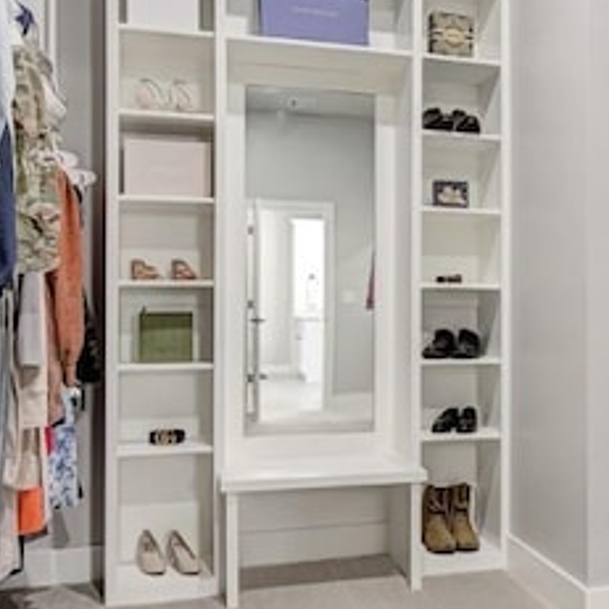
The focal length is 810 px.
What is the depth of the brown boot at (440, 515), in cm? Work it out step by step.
Edge pixels: (438, 486), (438, 554)
Actual size ≈ 27.2 cm
Apparent size = 554 - 486 = 68 px
Depth = focal length × actual size / apparent size = 810 × 27.2 / 68 = 324.0 cm
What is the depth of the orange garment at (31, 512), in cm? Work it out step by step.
Edge pixels: (29, 487), (33, 538)
Actual size ≈ 14.4 cm
Apparent size = √((33 - 29)² + (538 - 487)²) = 51 px
Depth = focal length × actual size / apparent size = 810 × 14.4 / 51 = 228.7 cm
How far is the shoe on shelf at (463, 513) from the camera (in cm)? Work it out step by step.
Edge pixels: (457, 483), (467, 553)
Actual size ≈ 28.6 cm
Apparent size = √((467 - 457)² + (553 - 483)²) = 71 px
Depth = focal length × actual size / apparent size = 810 × 28.6 / 71 = 326.3 cm
